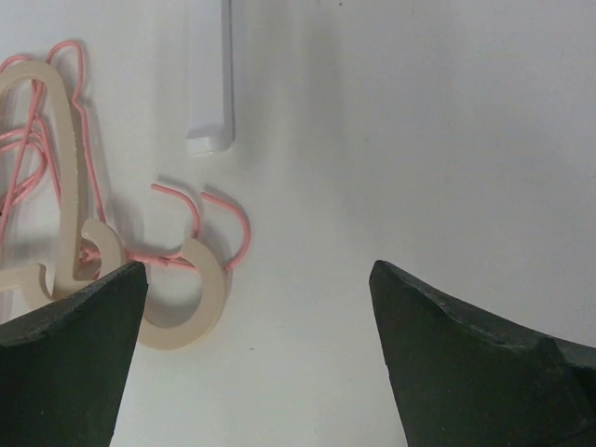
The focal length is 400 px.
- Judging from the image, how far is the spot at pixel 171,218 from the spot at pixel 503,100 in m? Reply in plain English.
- approx 0.246 meters
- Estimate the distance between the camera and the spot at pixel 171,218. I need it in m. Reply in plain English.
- About 0.294 meters from the camera.
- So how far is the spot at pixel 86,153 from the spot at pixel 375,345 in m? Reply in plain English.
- Best guess: 0.268 meters.
